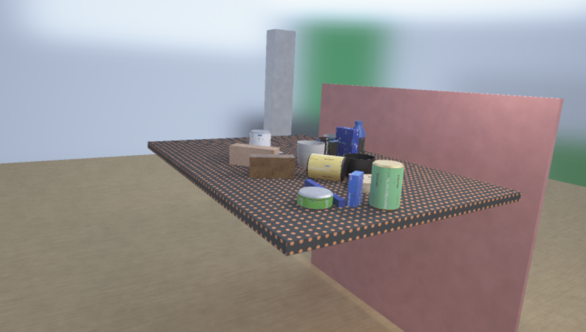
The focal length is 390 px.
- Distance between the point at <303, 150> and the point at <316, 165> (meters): 0.159
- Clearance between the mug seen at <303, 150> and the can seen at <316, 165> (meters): 0.069
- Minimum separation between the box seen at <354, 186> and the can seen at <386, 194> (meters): 0.020
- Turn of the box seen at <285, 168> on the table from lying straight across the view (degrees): 7
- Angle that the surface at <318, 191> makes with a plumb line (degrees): 90
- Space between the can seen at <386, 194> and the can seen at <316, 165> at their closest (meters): 0.171
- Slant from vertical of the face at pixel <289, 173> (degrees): 0
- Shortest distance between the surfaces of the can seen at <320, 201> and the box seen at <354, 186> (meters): 0.036
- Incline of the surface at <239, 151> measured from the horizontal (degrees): 90
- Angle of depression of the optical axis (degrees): 13
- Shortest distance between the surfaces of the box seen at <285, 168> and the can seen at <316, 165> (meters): 0.035
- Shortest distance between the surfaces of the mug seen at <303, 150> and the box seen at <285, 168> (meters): 0.095
